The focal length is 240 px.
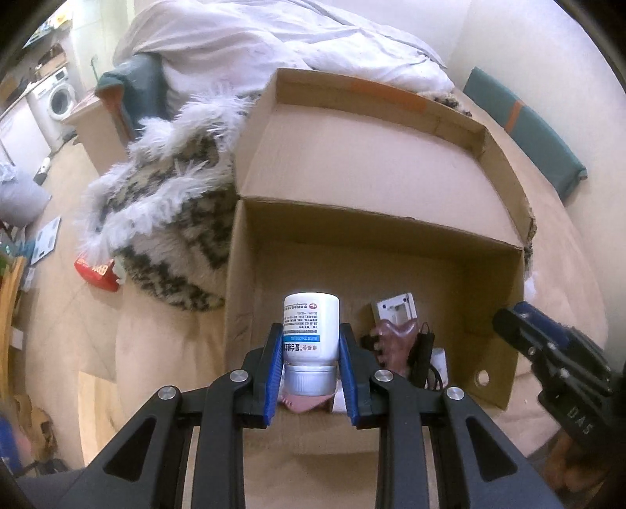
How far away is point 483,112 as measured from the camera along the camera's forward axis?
839 millimetres

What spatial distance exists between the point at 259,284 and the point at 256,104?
176 mm

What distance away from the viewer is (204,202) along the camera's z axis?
0.700ft

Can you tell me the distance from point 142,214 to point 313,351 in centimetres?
22.8

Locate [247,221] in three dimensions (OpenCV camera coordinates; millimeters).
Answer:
(-48, -34, 177)

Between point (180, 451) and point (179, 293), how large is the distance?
232 mm

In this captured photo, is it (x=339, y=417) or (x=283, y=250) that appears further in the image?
(x=283, y=250)

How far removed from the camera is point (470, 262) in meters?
0.270

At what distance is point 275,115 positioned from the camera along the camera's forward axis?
0.224m

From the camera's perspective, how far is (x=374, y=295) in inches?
10.31

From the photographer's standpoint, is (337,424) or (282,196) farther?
(337,424)

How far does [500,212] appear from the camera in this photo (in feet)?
0.658

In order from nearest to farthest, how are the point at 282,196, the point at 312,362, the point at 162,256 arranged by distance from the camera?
the point at 312,362 → the point at 282,196 → the point at 162,256

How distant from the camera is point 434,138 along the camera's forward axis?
0.833 ft

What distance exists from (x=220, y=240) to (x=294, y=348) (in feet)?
0.537

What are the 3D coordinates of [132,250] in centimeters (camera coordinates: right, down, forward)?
(-19.1, -1.7, 20.7)

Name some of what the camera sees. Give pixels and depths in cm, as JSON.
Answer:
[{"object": "bottle", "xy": [310, 333], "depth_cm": 10.0}]

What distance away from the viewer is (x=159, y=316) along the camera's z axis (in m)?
0.248
